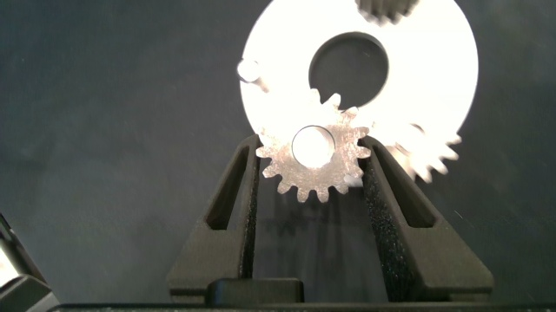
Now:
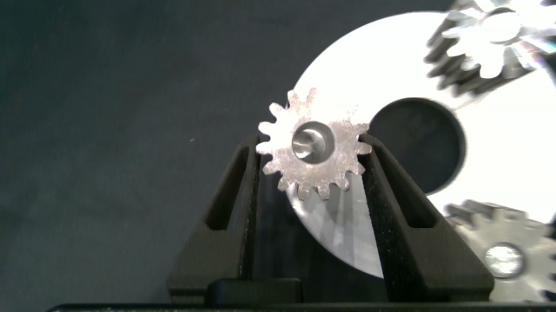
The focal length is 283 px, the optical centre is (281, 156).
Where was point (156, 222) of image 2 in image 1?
[148, 157]
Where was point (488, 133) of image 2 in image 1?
[406, 51]
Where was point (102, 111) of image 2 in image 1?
[105, 72]
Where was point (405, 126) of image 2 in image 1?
[343, 57]
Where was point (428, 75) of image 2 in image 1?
[356, 11]
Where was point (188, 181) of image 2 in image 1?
[172, 121]
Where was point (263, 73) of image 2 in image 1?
[230, 27]
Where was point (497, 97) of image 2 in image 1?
[411, 22]
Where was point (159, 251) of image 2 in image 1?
[151, 182]
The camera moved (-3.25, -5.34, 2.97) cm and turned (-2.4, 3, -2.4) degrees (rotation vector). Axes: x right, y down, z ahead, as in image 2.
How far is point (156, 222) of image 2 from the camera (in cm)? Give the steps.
Match in image 1: (148, 157)
Lens distortion: small
Corrected for the turn = (148, 157) rotated by (2.4, -3, 2.4) degrees = (130, 139)
Disparity in y = 139 - 222 = -83 px
Pixels from centre = 139 - 156 = -17 px
Depth = (focal length · move down - pixels from centre · move ahead) / disparity = (283 · (-5.34) - (-17) · 2.97) / (-83) = (-1511.22 - (-50.49)) / (-83) = -1460.73 / (-83) = 17.6 cm
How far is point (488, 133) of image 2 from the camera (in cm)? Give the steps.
Match in image 1: (406, 51)
Lens distortion: small
Corrected for the turn = (406, 51) rotated by (2.4, -3, 2.4) degrees = (395, 45)
Disparity in x = 395 - 488 = -93 px
Pixels from centre = 395 - 281 = 114 px
Depth = (focal length · move right - pixels from centre · move ahead) / disparity = (283 · (-3.25) - 114 · 2.97) / (-93) = (-919.75 - 338.58) / (-93) = -1258.33 / (-93) = 13.5 cm
